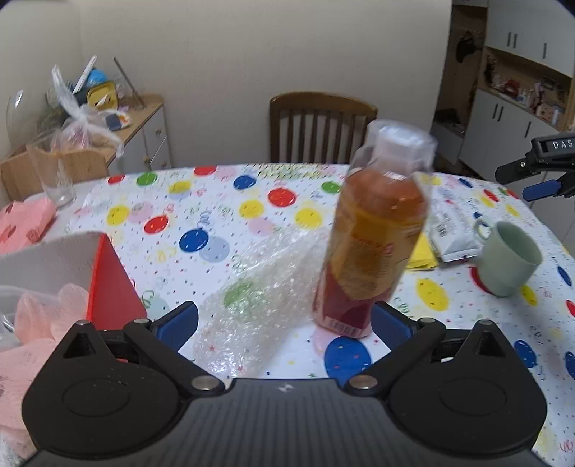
Operator: Checking: how far is the table near column 223, row 201 from the bubble wrap near column 259, row 305?
Robot: ~0.201 m.
Operator: From the camera, how far is the table near column 223, row 201?
Robot: ~0.408 m.
Operator: Range to the bubble wrap near column 259, row 305?
Robot: ~0.269 m.
Operator: Give me the difference in range between point column 172, row 91 and the red box near column 104, row 280, the first being farther.
Robot: ~0.738 m.
Operator: Next: point column 329, row 130 or the bottle near column 374, row 244, which is closer to the camera?
Robot: The bottle near column 374, row 244.
Operator: Has point column 378, row 462 got more than 0.058 m of space between it and the camera? (yes/no)
Robot: No.
